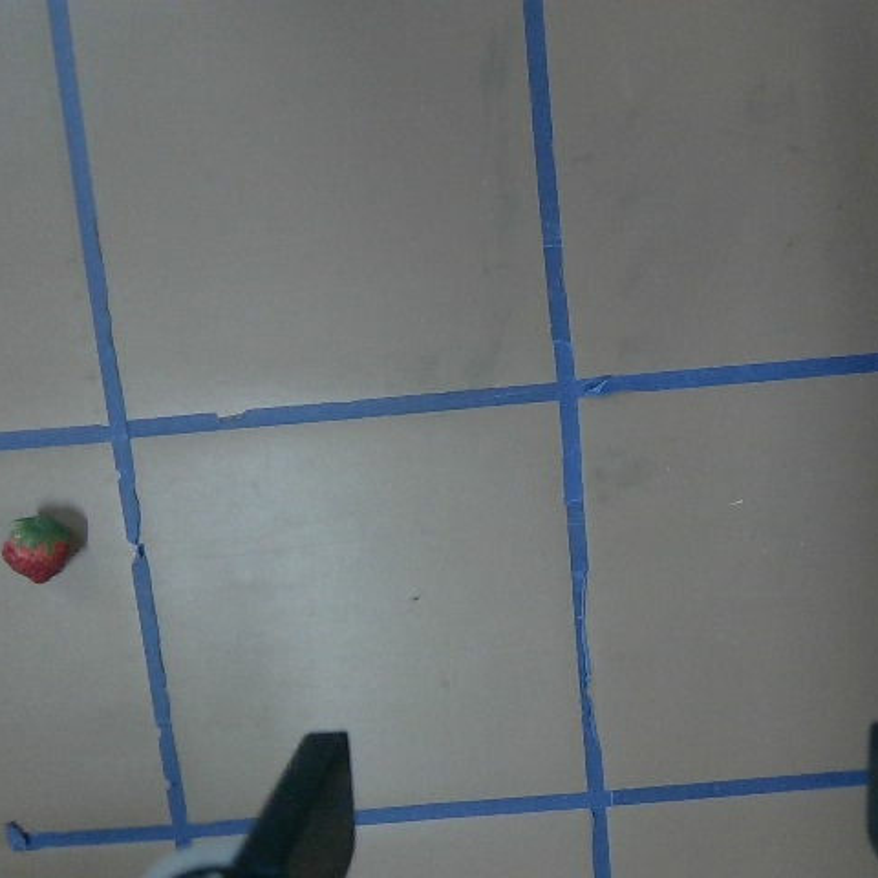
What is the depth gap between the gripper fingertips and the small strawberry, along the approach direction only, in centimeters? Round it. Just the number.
28

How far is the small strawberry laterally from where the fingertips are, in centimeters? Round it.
28 to the left

